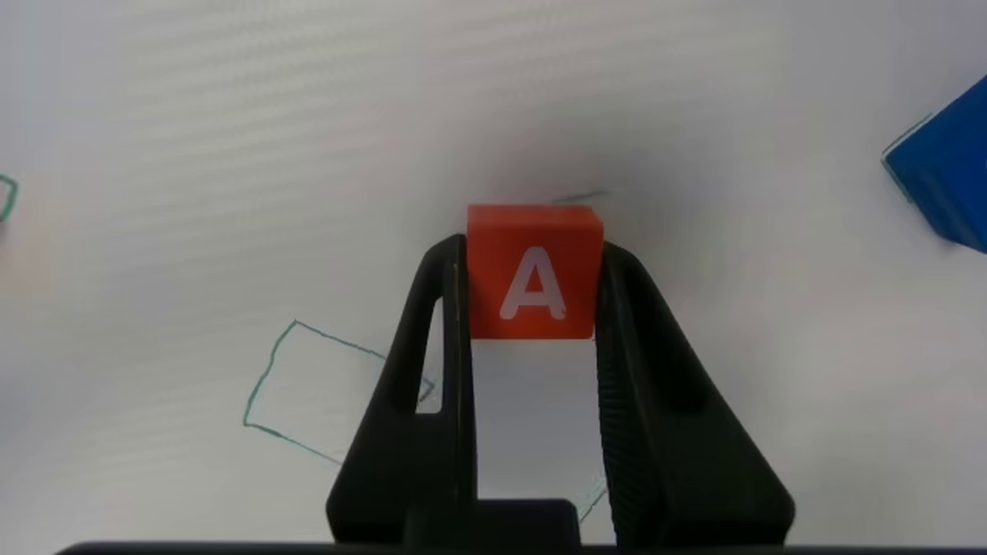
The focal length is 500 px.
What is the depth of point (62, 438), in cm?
14.3
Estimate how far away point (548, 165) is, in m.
0.12
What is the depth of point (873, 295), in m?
0.13
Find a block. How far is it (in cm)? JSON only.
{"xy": [532, 244], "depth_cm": 10.6}
